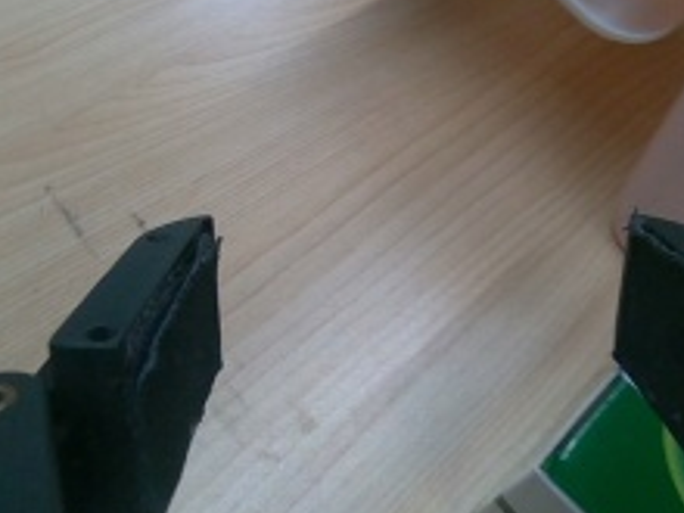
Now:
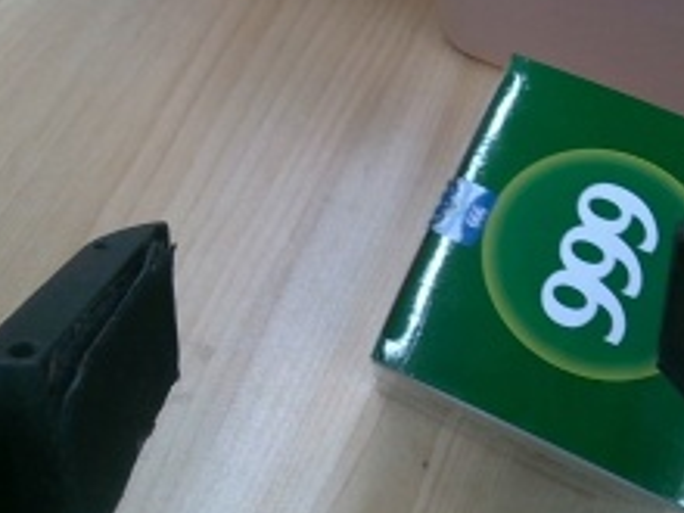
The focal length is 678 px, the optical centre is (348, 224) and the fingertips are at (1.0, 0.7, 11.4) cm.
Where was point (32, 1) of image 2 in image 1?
[265, 67]
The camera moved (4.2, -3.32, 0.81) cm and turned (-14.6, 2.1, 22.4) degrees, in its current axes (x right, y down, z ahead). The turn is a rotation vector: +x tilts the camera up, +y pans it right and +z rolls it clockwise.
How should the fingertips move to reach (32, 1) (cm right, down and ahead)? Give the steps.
Same point in image 1: (265, 67)
Lens distortion: small
Corrected for the turn = (265, 67) rotated by (14.6, -2.1, -22.4) degrees = (137, -73)
Shift in x = 137 - 32 = 105 px
Pixels from centre = 137 - 348 = -211 px
Depth = (focal length * move right - pixels from centre * move ahead) / shift = (678 * 4.2 - (-211) * 0.81) / 105 = (2847.6 - (-170.91)) / 105 = 3018.51 / 105 = 28.7 cm
Right of the camera: about -13.6 cm
Down from the camera: about -9.6 cm
From the fingertips = (right, down, depth) - fingertips = (-13.6, -9.6, 28.7) - (1.0, 0.7, 11.4) = (-14.6, -10.3, 17.3) cm
Between the fingers? no
